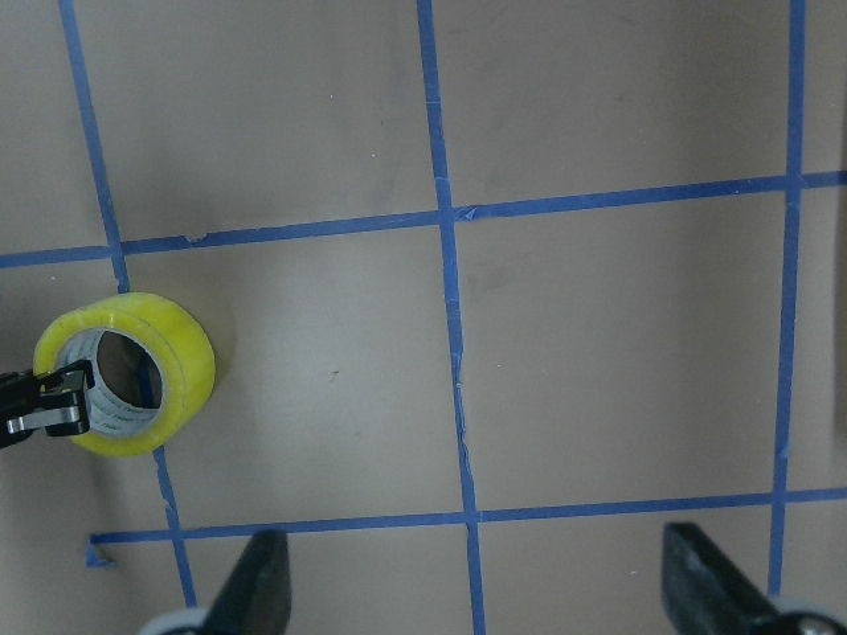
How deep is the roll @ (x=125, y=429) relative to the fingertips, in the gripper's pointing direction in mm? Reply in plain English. 283 millimeters forward.
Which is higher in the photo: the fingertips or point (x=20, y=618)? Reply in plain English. In the photo, the fingertips appear higher than point (x=20, y=618).
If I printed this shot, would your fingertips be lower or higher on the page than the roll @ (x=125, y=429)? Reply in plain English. In the shot, the fingertips appear lower than the roll @ (x=125, y=429).
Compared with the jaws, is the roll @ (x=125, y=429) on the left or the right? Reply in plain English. Left.
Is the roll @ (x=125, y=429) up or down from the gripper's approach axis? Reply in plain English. Shift down.
